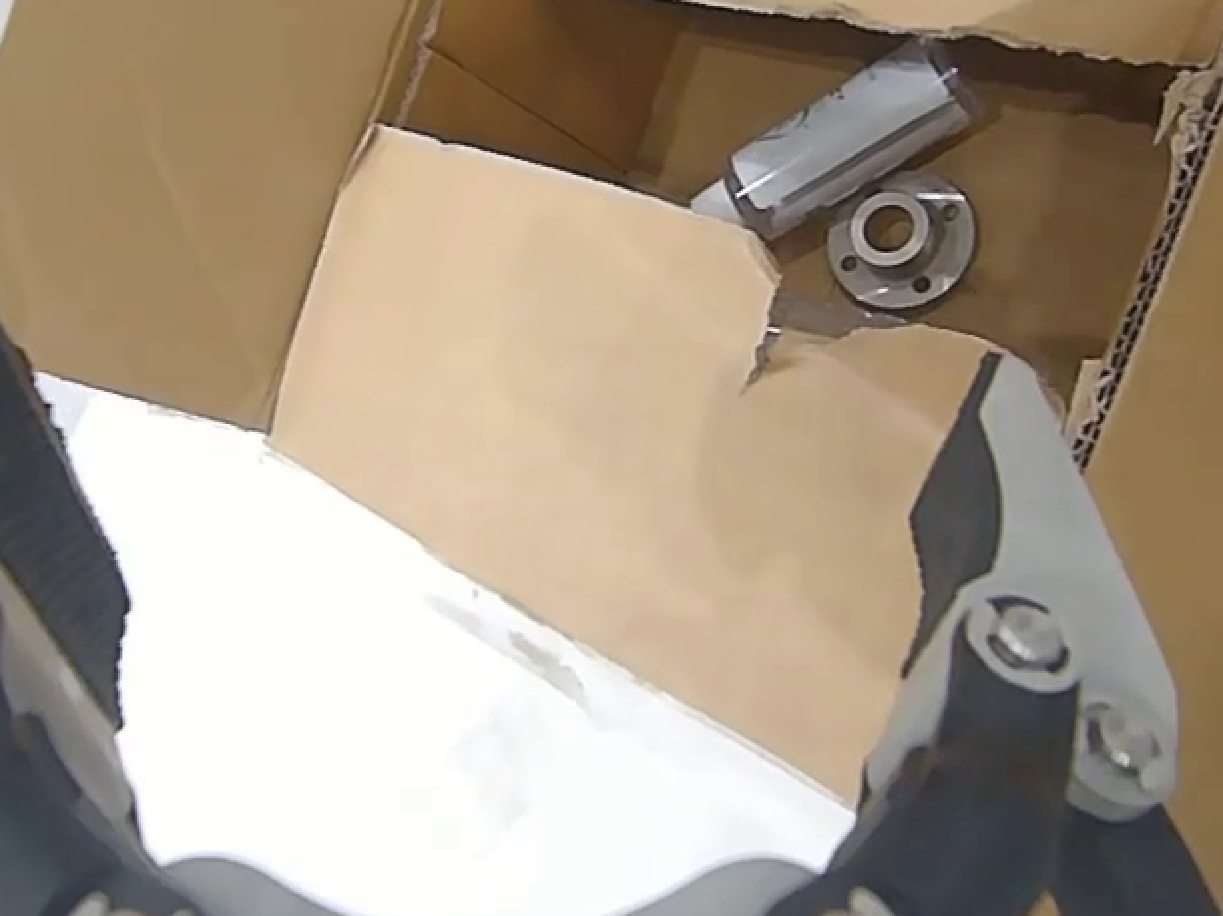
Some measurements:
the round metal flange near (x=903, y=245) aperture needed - 0.06 m.
